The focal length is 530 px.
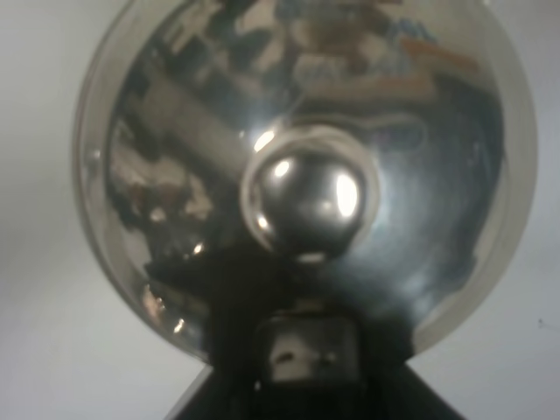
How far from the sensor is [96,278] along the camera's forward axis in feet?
0.795

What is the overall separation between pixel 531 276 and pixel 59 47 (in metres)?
0.232

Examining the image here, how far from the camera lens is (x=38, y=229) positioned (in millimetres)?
203

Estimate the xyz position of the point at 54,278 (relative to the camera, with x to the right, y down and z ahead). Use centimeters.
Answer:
(-9.5, 2.8, 22.7)

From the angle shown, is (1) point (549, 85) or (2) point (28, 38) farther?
(1) point (549, 85)

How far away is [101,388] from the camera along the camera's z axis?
31.4cm

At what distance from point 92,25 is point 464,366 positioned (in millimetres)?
236

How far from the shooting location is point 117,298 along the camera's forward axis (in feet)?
0.855

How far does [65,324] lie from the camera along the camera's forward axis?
25.3cm

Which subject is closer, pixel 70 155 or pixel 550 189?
pixel 70 155

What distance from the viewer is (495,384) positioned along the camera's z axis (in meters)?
0.274

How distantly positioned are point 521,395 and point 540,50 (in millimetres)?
173

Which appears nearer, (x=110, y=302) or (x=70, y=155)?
(x=70, y=155)

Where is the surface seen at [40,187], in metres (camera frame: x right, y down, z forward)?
(-0.085, -0.009, 0.190)

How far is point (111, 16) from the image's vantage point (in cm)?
16.2

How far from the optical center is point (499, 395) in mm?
274

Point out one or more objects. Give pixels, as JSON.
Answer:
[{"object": "lid", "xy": [175, 130]}]

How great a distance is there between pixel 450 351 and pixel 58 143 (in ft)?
0.709
